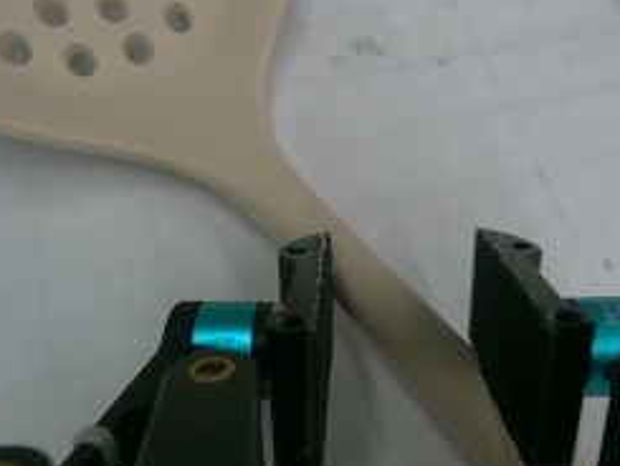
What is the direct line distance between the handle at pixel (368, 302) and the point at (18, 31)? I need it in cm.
About 8.7 cm.
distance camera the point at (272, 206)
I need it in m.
About 0.106 m from the camera.
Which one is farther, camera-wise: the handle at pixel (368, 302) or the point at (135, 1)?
The point at (135, 1) is deeper.
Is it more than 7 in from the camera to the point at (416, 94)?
no
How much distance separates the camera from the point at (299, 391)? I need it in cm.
The point at (299, 391) sits about 6.9 cm away.
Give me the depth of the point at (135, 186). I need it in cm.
It's roughly 12.1 cm from the lens.
